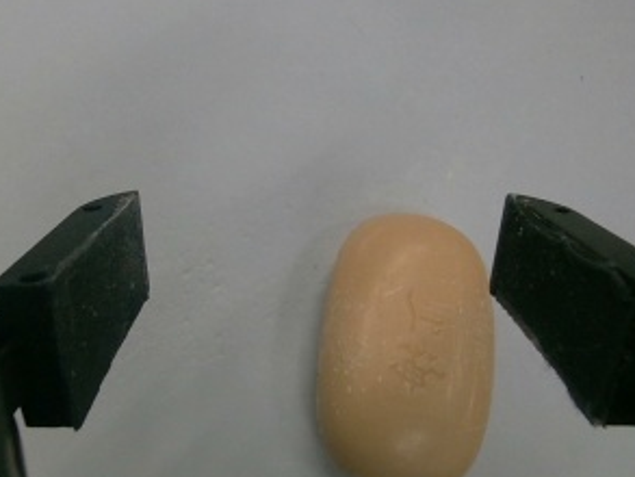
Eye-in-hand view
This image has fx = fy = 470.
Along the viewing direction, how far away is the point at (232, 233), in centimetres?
18.1 centimetres.
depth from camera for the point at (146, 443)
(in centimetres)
15.6 centimetres.
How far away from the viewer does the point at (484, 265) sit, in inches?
6.9 inches.
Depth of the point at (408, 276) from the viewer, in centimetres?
15.9 centimetres.
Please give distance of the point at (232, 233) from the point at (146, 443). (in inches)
3.1 inches.
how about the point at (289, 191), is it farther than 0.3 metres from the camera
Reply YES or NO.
NO.
